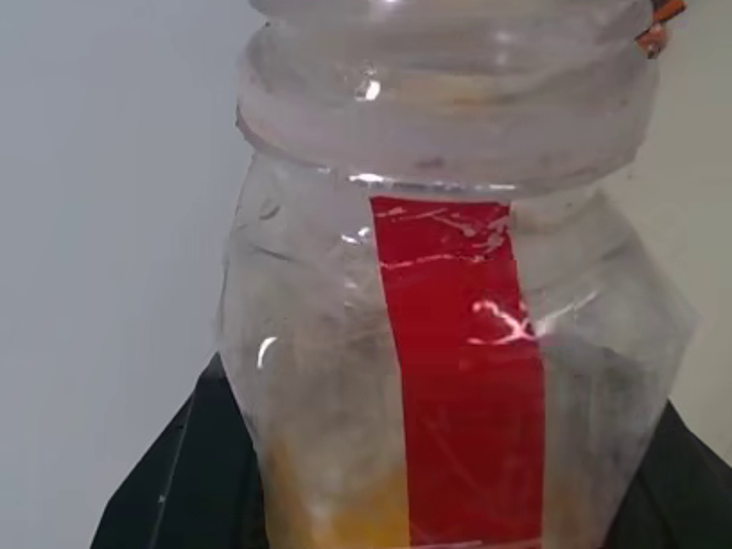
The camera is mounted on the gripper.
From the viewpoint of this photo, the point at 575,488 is 63 millimetres away.
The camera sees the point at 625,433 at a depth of 63 millimetres.
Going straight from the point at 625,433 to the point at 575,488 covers 7 millimetres.
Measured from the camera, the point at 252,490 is 63 millimetres away.
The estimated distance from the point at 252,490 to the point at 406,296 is 22 millimetres.
